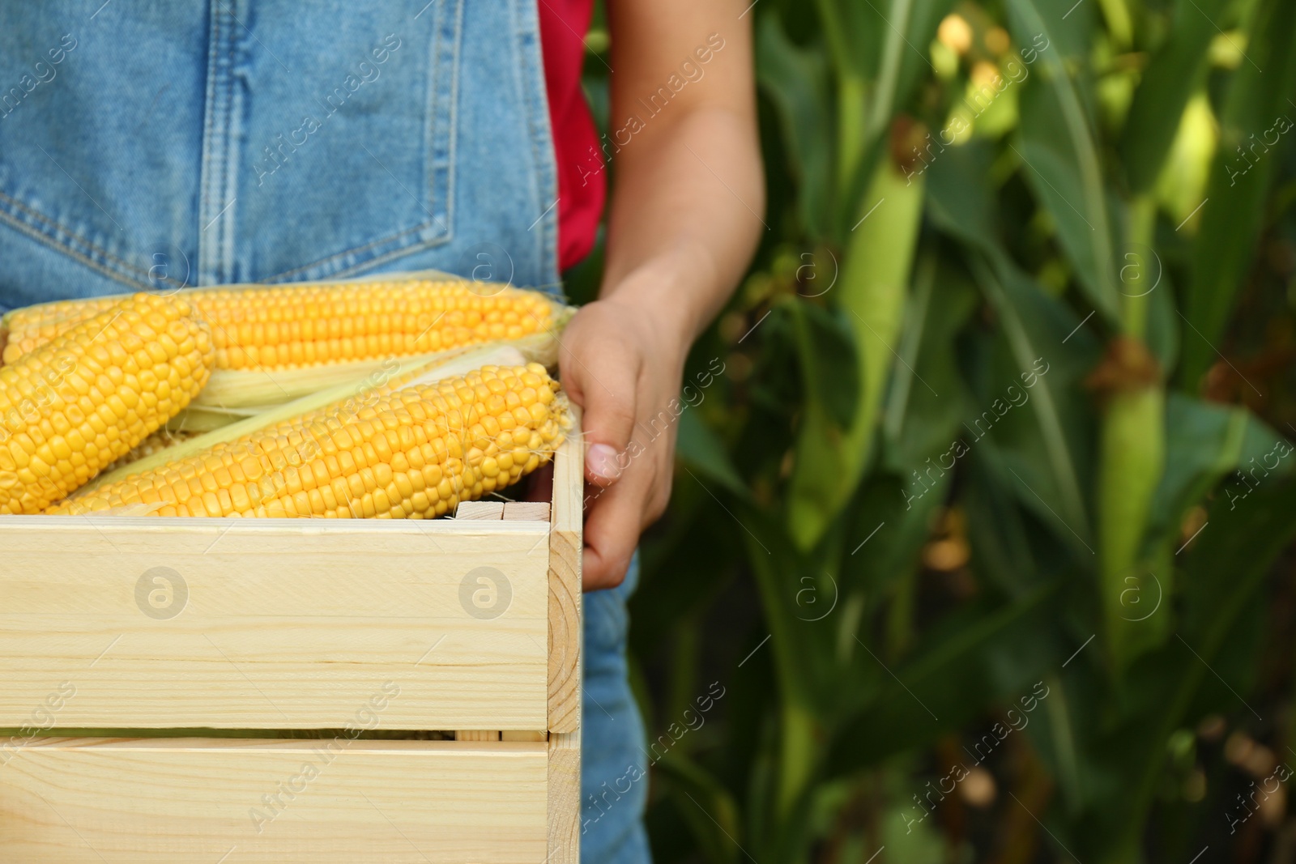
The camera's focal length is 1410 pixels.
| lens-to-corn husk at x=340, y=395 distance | 20 inches |
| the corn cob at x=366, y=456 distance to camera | 17 inches |
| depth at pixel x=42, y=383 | 18 inches |
